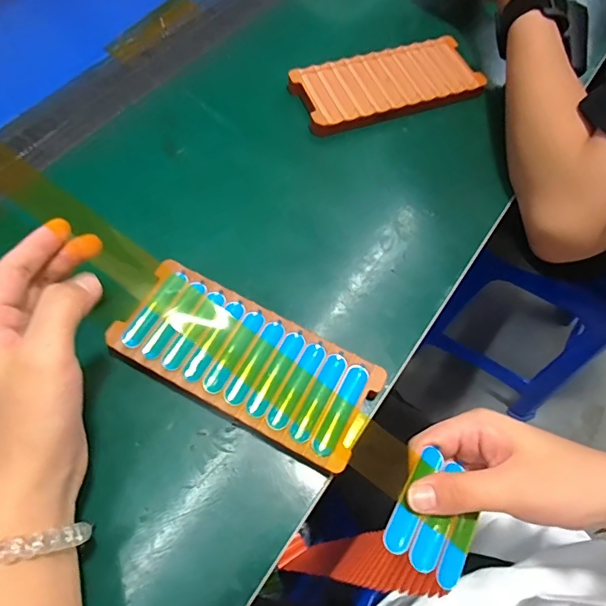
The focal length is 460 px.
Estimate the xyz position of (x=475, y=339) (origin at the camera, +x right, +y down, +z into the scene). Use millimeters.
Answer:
(441, 94, 1183)

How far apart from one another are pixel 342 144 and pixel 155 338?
238 mm

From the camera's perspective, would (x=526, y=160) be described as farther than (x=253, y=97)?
No

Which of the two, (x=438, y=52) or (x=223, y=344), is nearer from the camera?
(x=223, y=344)

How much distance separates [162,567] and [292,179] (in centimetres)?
29.4

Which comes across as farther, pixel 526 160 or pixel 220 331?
pixel 526 160

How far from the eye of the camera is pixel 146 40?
462 mm

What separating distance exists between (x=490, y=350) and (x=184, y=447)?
1053mm

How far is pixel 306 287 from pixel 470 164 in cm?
19.4

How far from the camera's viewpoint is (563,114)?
354mm

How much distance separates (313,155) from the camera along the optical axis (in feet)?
1.332

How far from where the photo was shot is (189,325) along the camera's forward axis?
0.312 metres

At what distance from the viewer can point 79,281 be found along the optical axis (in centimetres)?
23.4

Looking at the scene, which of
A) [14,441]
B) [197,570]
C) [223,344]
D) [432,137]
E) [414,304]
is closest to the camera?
[14,441]

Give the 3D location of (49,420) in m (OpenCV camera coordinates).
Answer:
(-0.113, 0.052, 0.206)

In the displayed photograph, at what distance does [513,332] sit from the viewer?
3.861ft

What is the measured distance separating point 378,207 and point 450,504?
0.235 metres

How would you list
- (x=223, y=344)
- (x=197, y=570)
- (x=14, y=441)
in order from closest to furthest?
1. (x=14, y=441)
2. (x=197, y=570)
3. (x=223, y=344)

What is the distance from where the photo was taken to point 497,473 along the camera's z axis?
249mm

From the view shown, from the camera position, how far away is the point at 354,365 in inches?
12.05

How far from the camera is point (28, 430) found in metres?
0.203

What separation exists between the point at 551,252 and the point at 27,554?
1.295 feet

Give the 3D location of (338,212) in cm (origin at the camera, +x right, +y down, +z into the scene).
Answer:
(2.9, -7.5, 38.3)
